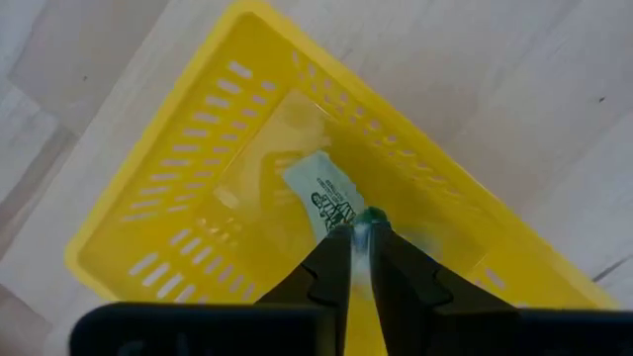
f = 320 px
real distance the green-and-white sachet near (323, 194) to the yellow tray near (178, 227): 7.0 cm
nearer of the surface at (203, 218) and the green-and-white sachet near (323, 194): the green-and-white sachet near (323, 194)
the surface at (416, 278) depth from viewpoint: 6.6 cm
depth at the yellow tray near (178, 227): 14.7 cm
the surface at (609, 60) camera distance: 13.7 cm
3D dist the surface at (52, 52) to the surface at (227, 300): 14.7 cm
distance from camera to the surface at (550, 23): 13.6 cm
